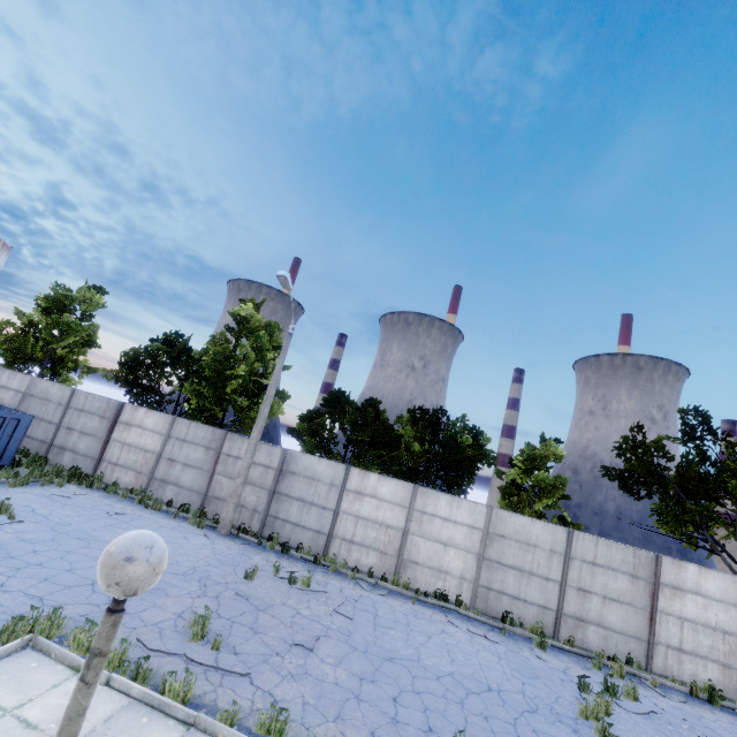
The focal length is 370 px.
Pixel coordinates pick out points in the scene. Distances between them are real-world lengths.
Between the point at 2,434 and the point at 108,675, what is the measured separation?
13891 mm

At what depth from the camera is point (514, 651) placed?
35.8 ft

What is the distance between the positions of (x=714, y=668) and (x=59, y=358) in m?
34.8

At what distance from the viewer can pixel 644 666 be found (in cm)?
1232

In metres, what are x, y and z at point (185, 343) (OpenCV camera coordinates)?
(-11.77, -1.60, 23.77)

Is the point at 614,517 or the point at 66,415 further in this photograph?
the point at 614,517

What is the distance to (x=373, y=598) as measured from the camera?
12039 millimetres

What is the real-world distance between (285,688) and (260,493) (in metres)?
9.66

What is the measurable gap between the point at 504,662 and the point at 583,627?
485 cm

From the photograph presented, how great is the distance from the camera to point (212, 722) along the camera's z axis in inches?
204

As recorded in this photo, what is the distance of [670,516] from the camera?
16.5 meters

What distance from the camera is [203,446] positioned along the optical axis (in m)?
16.8

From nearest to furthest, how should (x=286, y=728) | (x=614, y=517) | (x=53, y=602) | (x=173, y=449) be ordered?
(x=286, y=728)
(x=53, y=602)
(x=173, y=449)
(x=614, y=517)

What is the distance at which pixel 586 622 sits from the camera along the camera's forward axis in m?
12.9

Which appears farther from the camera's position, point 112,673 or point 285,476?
point 285,476

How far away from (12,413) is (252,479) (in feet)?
31.7

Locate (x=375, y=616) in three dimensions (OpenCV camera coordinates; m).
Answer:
(0.22, 7.17, 10.65)

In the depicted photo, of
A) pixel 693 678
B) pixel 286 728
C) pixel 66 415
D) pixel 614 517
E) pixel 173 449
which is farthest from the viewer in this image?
pixel 614 517

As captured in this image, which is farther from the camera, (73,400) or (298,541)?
(73,400)

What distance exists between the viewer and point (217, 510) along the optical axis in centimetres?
1583

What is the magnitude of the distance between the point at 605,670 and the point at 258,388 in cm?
1704

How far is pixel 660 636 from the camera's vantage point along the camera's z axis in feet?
40.9

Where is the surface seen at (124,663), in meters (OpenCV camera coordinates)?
(-4.00, 4.85, 6.05)
